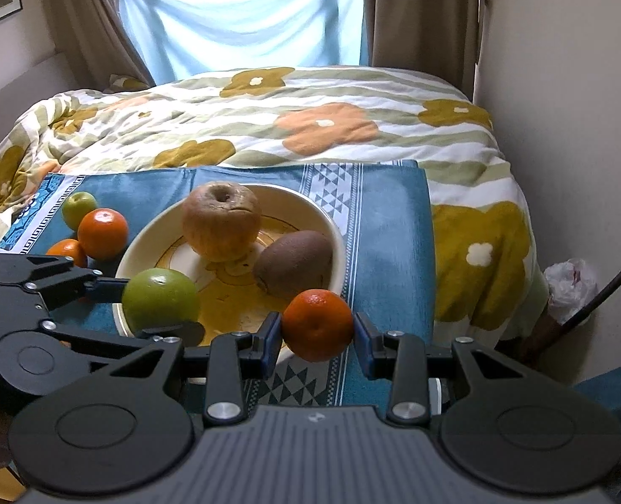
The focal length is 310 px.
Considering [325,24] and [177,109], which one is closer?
[177,109]

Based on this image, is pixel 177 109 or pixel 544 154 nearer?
pixel 544 154

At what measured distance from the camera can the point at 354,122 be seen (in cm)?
80.4

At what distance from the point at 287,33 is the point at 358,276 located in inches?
58.11

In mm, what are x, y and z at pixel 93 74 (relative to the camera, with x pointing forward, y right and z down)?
(1301, -1290, -1037)

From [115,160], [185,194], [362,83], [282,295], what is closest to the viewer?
[282,295]

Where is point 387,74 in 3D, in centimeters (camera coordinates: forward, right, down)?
(101.2, 28.4, -65.8)

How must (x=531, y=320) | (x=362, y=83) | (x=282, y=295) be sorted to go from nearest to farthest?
1. (x=282, y=295)
2. (x=531, y=320)
3. (x=362, y=83)

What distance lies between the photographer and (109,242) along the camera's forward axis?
0.279 metres

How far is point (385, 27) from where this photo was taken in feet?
3.436

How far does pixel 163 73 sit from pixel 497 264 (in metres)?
1.822

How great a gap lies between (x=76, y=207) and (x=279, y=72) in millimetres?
1009

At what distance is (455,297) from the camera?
46.5 centimetres

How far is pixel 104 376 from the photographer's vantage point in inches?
2.42

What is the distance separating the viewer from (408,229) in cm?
28.6

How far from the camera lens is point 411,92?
92.7 centimetres

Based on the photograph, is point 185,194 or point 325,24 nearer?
point 185,194

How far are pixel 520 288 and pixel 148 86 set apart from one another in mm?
1872

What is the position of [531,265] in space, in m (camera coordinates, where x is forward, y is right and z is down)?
(0.482, 0.411, 0.027)

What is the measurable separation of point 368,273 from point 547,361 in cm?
70.5

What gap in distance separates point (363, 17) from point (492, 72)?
62.0 cm

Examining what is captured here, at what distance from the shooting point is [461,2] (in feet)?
2.837

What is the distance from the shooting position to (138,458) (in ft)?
0.128
